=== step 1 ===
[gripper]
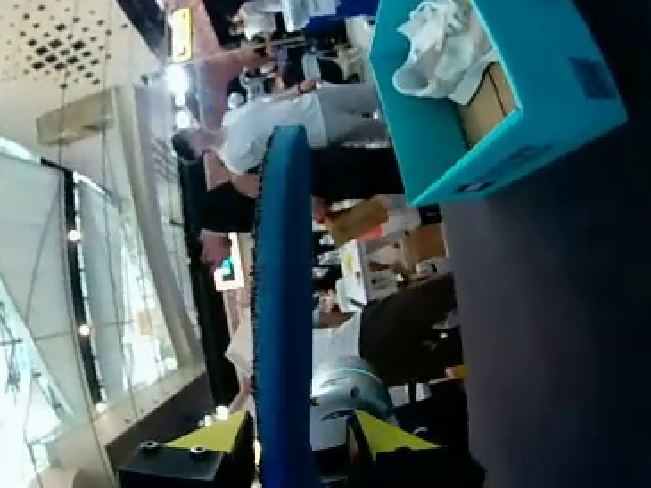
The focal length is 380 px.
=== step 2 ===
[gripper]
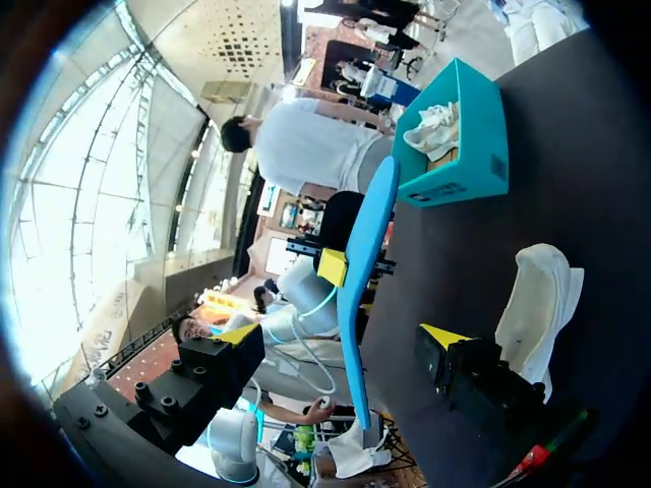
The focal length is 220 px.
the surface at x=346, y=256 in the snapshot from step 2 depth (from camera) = 0.6 ft
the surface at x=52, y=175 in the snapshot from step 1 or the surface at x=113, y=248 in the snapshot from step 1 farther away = The surface at x=113, y=248 in the snapshot from step 1
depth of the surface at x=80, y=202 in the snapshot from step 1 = 17.0 ft
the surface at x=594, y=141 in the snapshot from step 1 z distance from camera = 1.0 ft
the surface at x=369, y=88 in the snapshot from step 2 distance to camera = 7.4 ft
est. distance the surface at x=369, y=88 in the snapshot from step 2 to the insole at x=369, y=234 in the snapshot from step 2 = 10.1 ft
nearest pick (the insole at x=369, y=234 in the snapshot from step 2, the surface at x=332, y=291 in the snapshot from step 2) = The insole at x=369, y=234 in the snapshot from step 2
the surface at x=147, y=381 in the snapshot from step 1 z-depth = 18.9 ft
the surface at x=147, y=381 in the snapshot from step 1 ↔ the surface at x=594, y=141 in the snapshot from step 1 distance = 22.7 ft
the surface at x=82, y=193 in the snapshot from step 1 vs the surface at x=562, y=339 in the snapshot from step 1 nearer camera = The surface at x=562, y=339 in the snapshot from step 1
